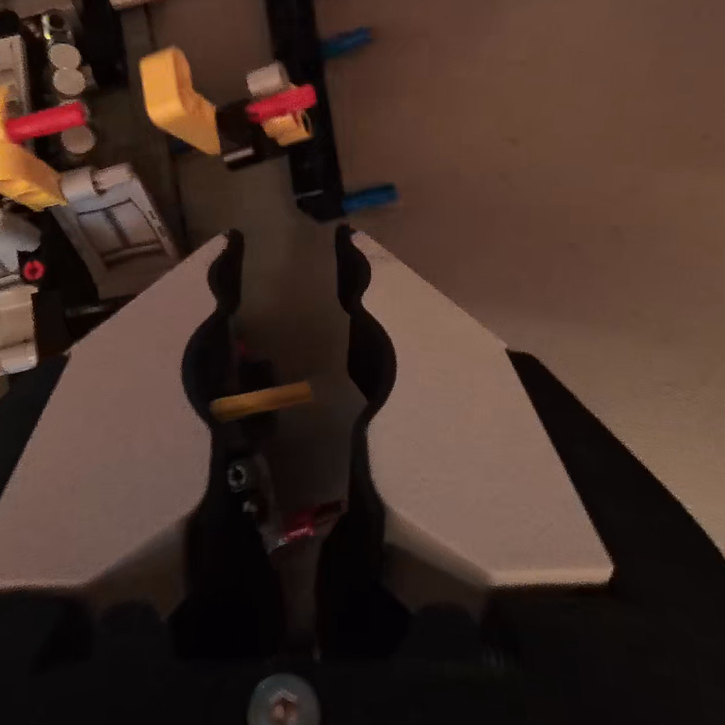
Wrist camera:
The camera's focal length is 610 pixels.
I'd like the distance from the camera to point [239, 16].
[A] 86 mm [B] 177 mm
B
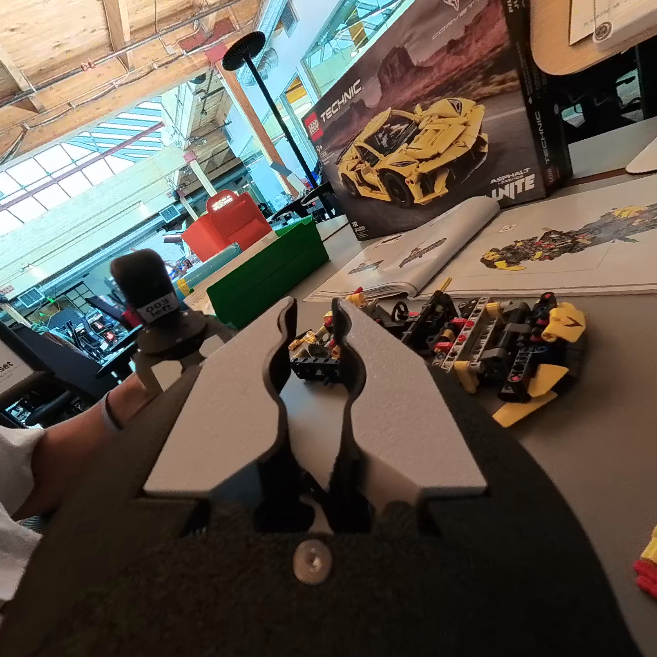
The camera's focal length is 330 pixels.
I'd like the distance from the camera to point [88, 6].
[A] 3504 mm [B] 1689 mm
A
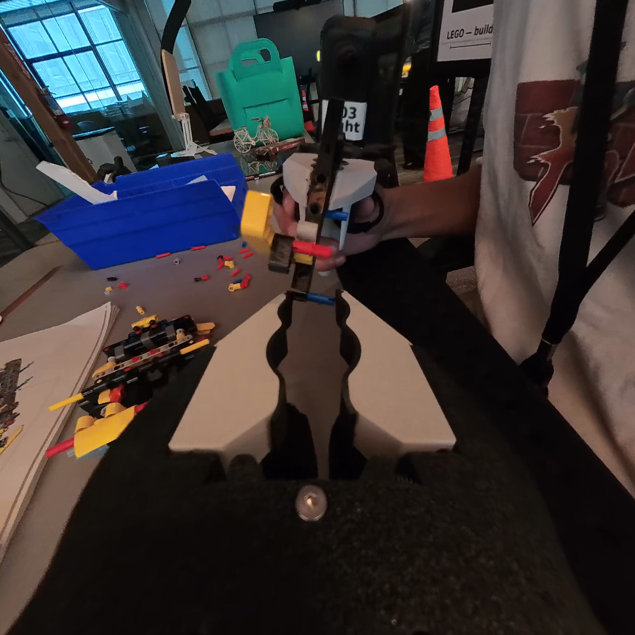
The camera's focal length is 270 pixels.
I'd like the distance from the camera to point [544, 311].
[A] 115 mm [B] 214 mm
B
